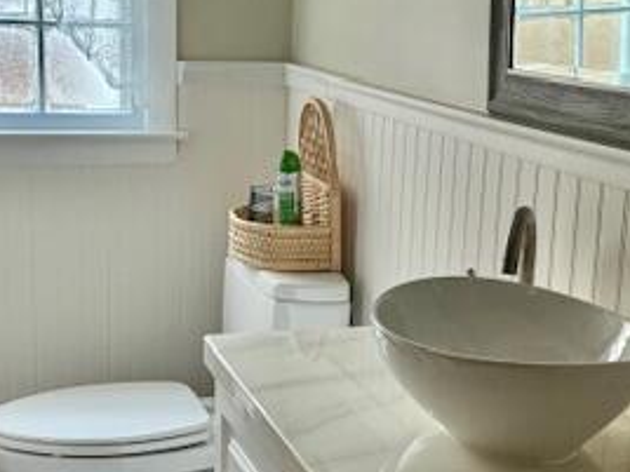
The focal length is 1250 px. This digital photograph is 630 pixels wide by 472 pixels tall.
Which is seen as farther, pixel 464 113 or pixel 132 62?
pixel 132 62

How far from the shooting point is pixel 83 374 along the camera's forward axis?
3182 mm

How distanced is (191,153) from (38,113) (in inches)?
15.5

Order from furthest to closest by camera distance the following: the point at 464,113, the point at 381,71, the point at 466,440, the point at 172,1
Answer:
the point at 172,1
the point at 381,71
the point at 464,113
the point at 466,440

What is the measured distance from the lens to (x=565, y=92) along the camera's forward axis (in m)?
1.82

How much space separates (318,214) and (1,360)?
3.02 ft

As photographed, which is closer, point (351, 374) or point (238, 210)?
point (351, 374)

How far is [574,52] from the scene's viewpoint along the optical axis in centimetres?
183

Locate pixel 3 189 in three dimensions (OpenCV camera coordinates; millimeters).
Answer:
(-755, -114, 3035)

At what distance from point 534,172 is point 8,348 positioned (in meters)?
1.66

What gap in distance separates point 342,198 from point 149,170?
609 mm

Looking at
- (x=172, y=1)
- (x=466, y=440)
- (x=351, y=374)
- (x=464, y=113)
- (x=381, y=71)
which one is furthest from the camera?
(x=172, y=1)

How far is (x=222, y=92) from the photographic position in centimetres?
318

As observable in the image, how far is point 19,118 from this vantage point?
3.04 m

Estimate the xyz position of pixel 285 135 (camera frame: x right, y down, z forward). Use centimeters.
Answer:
(-8, -26, 324)

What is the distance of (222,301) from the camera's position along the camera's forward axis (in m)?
3.26

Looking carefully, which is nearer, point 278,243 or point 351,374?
point 351,374

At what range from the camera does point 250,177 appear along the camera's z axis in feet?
10.7

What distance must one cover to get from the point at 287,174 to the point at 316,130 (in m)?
0.12

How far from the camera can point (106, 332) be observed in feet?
10.4

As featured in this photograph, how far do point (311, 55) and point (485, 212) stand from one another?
106 cm

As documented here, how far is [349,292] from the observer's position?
8.79ft

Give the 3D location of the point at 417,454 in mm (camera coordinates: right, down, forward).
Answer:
(125, 268, 1527)
